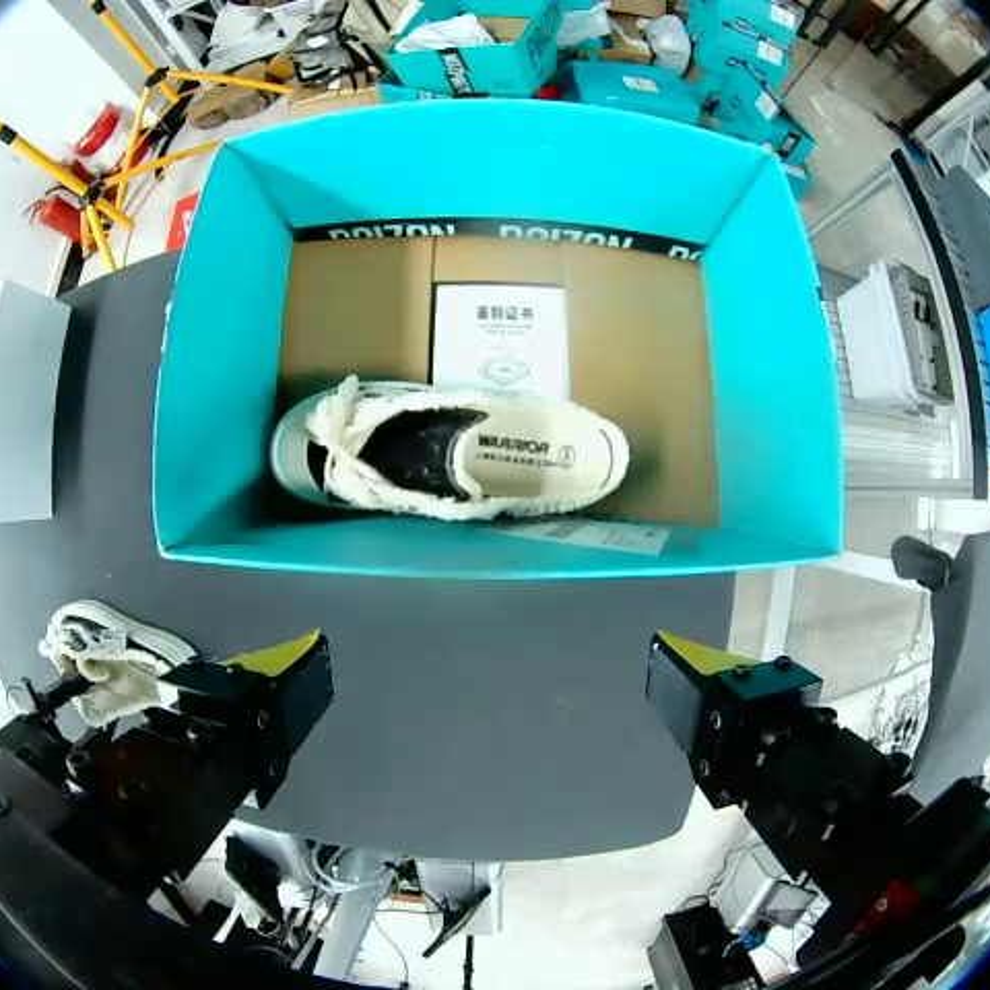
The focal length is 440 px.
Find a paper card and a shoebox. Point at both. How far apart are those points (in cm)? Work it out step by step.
Paper card: pixel (510, 339), depth ≈ 34.5 cm
Shoebox: pixel (213, 370), depth ≈ 24.2 cm
Offset in the image plane ≈ 20.8 cm
Depth offset = 34.5 - 24.2 = 10.3 cm
Straight-line distance = sqrt(offset in the image plane^2 + depth offset^2) = sqrt(20.8^2 + 10.3^2) = 23.2 cm
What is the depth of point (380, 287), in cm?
34.2
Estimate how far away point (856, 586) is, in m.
1.01
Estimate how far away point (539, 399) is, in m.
0.30
